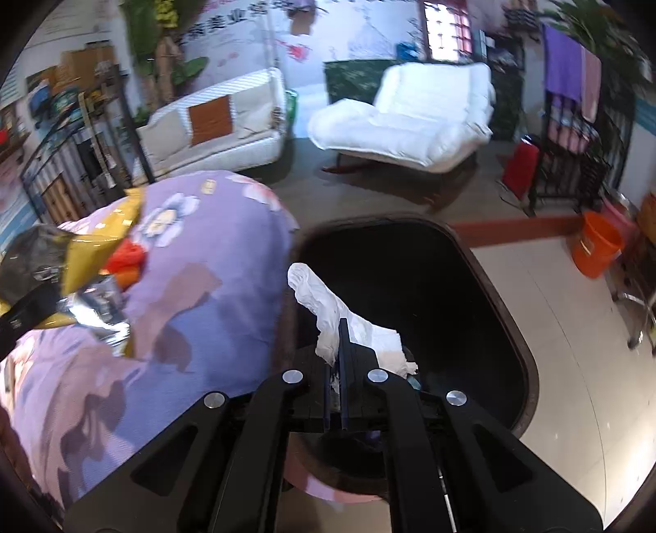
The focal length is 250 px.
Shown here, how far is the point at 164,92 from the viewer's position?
1.46 meters

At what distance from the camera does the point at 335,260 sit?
0.34 m

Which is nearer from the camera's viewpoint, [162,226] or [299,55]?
[162,226]

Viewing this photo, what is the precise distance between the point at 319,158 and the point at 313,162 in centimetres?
7.4

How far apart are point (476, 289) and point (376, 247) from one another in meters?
0.15

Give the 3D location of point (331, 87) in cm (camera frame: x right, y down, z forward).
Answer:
(-1.4, -144.3, 168.0)

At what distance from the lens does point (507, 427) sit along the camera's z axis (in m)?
0.13

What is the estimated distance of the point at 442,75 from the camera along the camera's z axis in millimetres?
1143

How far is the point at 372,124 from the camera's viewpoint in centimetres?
105.0

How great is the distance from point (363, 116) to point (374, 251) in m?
1.13

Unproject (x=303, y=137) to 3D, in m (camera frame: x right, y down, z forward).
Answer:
(-0.297, -1.251, 2.242)

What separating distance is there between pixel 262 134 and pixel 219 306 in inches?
50.50

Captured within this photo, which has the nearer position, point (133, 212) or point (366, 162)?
point (133, 212)

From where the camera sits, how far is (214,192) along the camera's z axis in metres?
0.35

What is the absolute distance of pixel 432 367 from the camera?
1.246ft

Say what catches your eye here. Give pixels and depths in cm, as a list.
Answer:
- white tissue (328,304): 11.7 cm
- open black bin (414,279): 36.4 cm

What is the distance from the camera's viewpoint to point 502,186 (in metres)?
1.20

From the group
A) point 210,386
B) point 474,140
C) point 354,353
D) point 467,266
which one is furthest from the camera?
point 474,140
